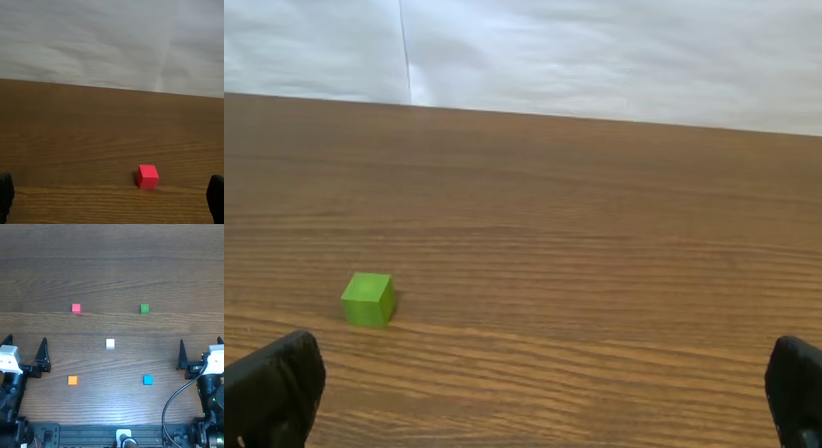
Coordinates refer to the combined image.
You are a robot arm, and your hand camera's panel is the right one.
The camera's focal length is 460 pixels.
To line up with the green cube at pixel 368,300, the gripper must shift left.
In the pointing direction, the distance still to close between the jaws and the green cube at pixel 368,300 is 17 centimetres.
